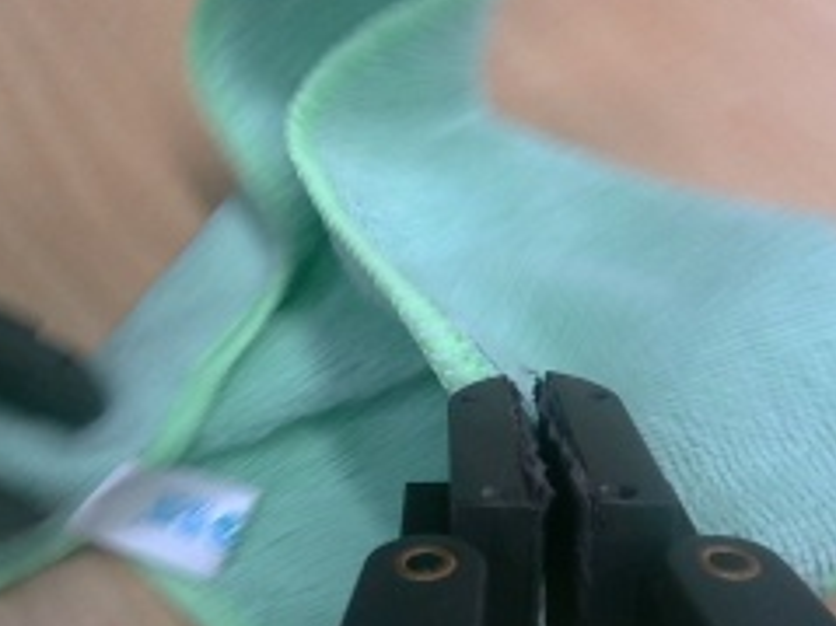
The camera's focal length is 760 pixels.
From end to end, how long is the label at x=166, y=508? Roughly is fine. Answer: 33 mm.
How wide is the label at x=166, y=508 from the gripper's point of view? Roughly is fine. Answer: 22 mm.
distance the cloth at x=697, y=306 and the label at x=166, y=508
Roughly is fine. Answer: 129 mm.
